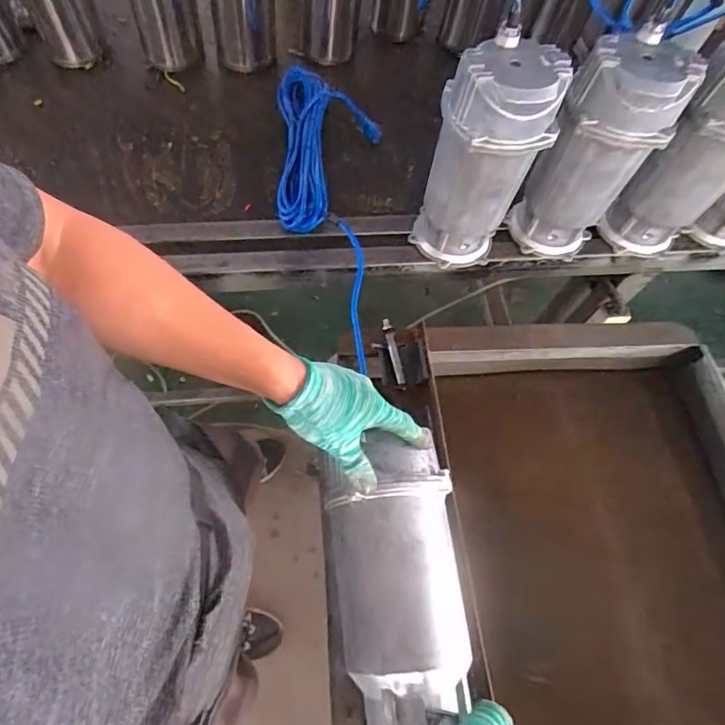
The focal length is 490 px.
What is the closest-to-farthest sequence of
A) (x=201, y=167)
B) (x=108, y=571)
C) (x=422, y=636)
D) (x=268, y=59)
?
(x=108, y=571)
(x=422, y=636)
(x=201, y=167)
(x=268, y=59)

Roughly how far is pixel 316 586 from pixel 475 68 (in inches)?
47.90

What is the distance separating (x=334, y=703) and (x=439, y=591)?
18.7 cm

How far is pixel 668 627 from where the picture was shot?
71.8cm

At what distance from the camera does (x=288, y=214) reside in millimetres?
758

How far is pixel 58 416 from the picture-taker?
9.12 inches

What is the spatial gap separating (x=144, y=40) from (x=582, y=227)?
0.87 m

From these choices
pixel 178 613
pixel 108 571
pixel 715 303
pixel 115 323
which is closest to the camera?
pixel 108 571

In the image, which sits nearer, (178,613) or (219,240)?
(178,613)

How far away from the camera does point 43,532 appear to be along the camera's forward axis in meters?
0.22

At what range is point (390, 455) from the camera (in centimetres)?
51.8

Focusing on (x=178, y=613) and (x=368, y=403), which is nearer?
(x=178, y=613)

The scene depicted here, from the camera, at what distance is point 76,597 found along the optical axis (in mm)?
238

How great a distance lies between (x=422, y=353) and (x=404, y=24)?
0.76 metres

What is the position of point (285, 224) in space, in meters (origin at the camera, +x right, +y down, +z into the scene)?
(-0.123, -0.219, 0.758)

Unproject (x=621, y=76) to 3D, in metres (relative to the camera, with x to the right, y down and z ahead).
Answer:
(0.292, -0.326, 0.567)

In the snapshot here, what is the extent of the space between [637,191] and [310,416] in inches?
25.26

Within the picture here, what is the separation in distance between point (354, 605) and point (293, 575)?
89.9 cm

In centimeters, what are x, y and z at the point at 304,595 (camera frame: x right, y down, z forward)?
(-15.6, 60.3, 130.4)

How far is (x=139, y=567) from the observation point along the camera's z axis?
29.1 cm

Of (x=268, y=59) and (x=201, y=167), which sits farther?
(x=268, y=59)

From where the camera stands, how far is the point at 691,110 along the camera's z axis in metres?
0.65

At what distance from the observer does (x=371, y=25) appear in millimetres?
1016
